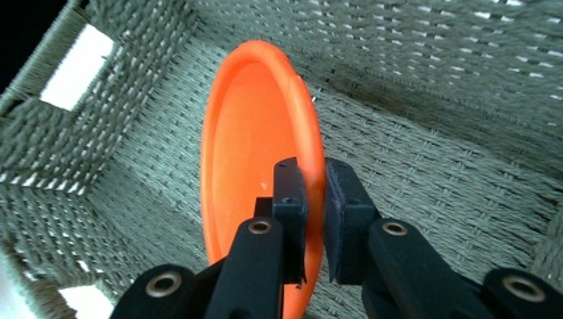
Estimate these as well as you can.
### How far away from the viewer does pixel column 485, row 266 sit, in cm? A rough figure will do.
18 centimetres

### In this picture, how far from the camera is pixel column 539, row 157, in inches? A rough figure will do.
7 inches

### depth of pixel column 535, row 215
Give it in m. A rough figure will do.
0.18 metres

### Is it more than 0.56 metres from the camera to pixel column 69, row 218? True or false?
false

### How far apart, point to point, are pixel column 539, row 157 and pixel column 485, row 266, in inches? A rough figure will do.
3 inches

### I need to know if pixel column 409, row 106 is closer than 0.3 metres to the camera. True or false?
true

